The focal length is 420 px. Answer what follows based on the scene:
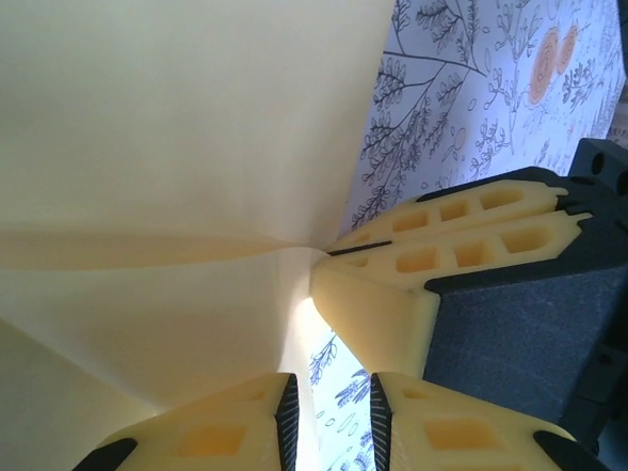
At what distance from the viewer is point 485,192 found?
0.373 feet

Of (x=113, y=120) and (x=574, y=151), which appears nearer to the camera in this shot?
(x=113, y=120)

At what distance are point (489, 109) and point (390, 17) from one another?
9.1 centimetres

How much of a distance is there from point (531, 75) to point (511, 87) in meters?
0.028

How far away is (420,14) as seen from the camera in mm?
114

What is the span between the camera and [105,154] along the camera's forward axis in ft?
0.209

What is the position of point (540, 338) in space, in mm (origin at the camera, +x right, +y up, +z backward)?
(46, -21, -82)

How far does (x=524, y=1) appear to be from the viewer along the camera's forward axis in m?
0.166

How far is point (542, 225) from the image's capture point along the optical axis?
90 millimetres

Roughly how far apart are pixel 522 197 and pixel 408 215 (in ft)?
0.099

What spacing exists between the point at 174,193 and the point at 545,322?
0.075 meters

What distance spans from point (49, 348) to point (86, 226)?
2.1 centimetres

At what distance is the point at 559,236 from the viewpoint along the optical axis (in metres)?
0.084

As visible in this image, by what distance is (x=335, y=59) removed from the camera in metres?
0.094

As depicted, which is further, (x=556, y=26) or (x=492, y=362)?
(x=556, y=26)

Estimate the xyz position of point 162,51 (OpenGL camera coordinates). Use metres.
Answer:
(-0.023, 0.028, -0.065)

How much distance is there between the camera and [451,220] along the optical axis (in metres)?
0.106

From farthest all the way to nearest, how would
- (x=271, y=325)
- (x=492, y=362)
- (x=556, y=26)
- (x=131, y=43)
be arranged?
(x=556, y=26), (x=271, y=325), (x=492, y=362), (x=131, y=43)

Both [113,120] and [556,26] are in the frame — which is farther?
[556,26]

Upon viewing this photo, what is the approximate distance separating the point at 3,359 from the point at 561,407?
0.351 ft

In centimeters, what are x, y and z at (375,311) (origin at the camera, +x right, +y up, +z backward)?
(1.4, -1.7, -9.4)

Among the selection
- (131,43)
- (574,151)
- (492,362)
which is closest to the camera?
(131,43)

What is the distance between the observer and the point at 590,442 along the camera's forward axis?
3.86 inches
